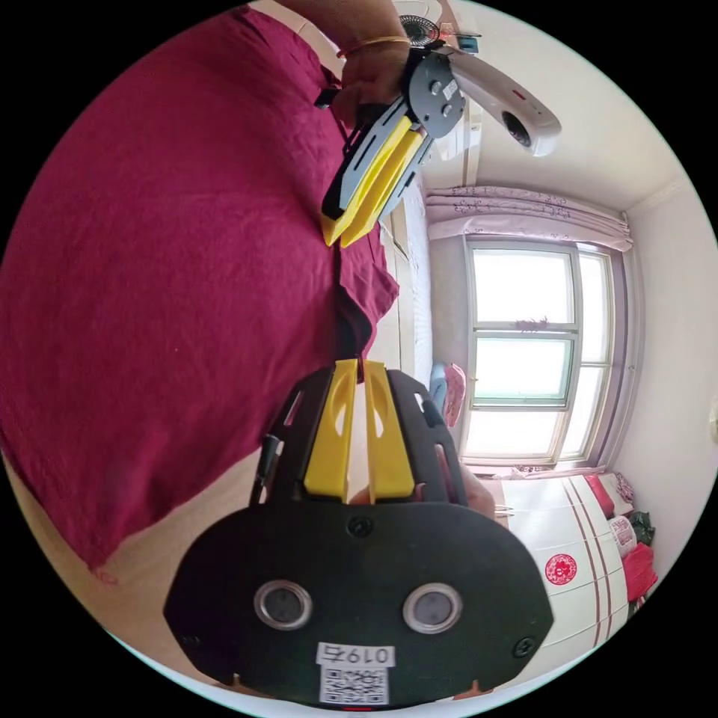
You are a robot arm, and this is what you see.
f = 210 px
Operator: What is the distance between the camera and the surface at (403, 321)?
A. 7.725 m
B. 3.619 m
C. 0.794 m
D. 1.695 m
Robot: C.
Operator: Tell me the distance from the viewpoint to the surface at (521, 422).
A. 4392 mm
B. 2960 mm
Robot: B.
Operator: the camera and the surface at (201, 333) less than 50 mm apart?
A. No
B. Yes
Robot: A.
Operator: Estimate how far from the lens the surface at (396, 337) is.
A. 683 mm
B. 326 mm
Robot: A.
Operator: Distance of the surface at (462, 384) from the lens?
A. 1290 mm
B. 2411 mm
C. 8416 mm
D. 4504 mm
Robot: B.
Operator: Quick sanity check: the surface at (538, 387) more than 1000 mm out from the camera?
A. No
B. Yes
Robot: B.
